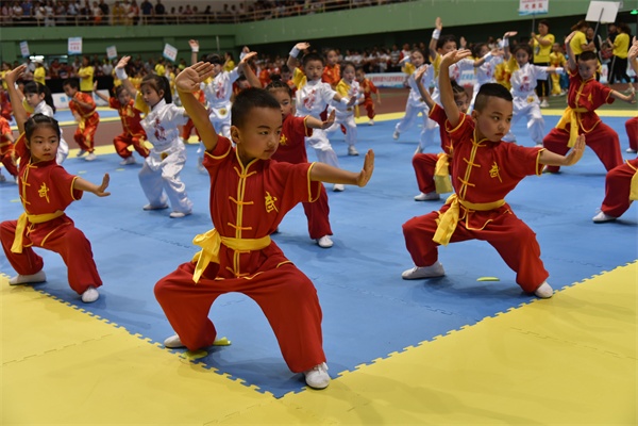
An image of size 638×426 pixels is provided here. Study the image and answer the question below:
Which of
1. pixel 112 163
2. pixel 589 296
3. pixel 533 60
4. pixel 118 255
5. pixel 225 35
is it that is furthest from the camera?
pixel 225 35

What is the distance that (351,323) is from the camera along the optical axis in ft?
15.1

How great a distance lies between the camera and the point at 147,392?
12.1 ft

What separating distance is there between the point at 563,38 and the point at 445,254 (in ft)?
72.9

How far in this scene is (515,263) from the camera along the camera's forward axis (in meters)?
4.99

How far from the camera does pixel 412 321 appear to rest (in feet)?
15.0

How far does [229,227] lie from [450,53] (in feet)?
6.66

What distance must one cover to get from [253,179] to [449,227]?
6.06 ft

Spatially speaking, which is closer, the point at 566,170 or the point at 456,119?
the point at 456,119

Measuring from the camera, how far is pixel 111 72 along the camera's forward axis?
30.1 meters

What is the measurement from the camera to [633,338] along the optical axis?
4.15 metres

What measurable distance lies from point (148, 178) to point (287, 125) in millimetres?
2792

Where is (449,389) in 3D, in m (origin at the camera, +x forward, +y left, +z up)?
(3.57, -0.66, -0.89)

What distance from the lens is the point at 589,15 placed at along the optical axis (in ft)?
52.3

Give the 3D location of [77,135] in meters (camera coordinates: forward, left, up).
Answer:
(12.94, 4.46, 1.42)

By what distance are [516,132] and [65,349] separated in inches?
444

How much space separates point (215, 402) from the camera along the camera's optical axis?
11.6ft

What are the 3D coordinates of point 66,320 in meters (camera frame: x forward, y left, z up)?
(4.88, 1.75, -0.74)

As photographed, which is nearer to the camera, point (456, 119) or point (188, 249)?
point (456, 119)

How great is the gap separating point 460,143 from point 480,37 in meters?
25.3

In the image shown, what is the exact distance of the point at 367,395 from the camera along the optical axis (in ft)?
11.6

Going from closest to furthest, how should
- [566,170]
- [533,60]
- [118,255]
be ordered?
[118,255]
[566,170]
[533,60]

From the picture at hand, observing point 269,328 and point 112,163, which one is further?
point 112,163
